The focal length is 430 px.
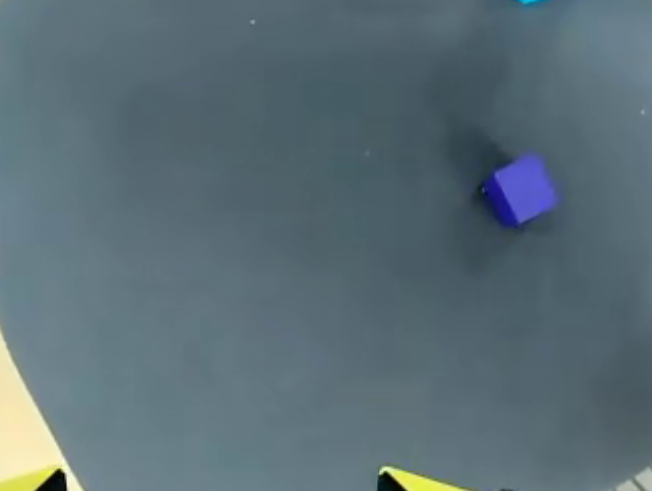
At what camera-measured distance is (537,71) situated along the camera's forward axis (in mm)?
242

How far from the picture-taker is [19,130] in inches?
11.60

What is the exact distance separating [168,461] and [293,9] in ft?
1.115

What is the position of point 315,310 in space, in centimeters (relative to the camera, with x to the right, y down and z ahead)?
(-0.6, 3.9, 25.9)

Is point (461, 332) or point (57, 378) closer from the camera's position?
point (461, 332)

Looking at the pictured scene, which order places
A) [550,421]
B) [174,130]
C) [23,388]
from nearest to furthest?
[550,421]
[174,130]
[23,388]

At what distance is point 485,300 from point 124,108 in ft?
0.911

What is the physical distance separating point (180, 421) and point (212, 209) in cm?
15.1

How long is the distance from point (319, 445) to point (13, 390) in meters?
1.479

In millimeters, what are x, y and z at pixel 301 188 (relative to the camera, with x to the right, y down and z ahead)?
(-14, -35, 261)

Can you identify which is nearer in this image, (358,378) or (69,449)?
(358,378)

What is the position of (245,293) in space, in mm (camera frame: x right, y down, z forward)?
(-51, 31, 264)

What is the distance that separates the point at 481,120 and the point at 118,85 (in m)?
0.255

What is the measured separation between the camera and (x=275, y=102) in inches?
10.42

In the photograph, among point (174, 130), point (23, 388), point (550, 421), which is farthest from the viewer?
point (23, 388)

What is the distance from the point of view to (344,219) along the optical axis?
0.844 ft

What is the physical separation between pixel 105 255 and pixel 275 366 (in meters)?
0.147

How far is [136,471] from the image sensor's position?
0.898 feet

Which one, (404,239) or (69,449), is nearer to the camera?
(404,239)

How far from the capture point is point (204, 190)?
269 mm

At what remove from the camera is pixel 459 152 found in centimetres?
24.9

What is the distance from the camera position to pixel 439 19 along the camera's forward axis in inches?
9.90

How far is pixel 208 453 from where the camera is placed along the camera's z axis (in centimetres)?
26.6
